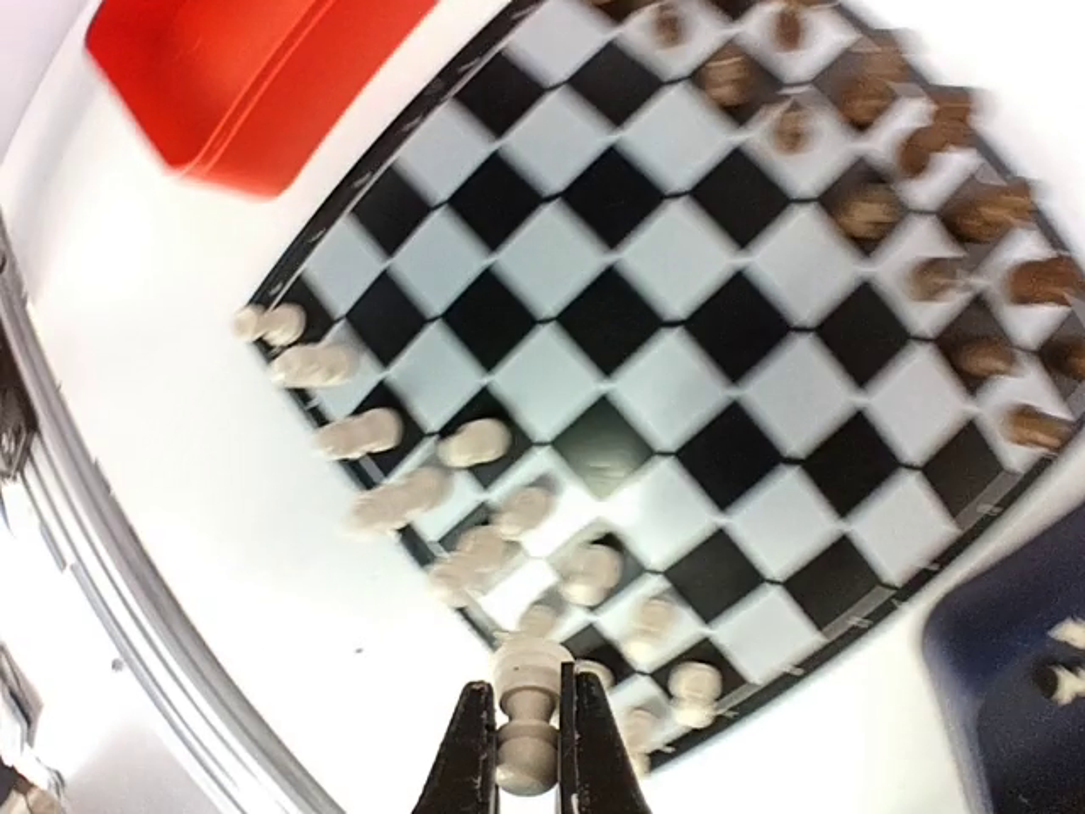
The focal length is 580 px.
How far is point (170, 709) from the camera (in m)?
0.314
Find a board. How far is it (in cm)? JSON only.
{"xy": [573, 253], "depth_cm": 20.2}
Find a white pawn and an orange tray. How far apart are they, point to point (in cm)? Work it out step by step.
White pawn: at (480, 441), depth ≈ 21.2 cm
Orange tray: at (265, 66), depth ≈ 18.6 cm
Gap in the image plane ≈ 16.9 cm
Depth gap = 21.2 − 18.6 = 2.6 cm
Straight-line distance = √(gap in the image plane² + depth gap²) = √(16.9² + 2.6²) = 17.1 cm
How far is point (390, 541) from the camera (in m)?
0.255
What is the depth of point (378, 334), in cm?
22.8
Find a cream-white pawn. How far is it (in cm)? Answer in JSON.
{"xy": [302, 365], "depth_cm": 20.1}
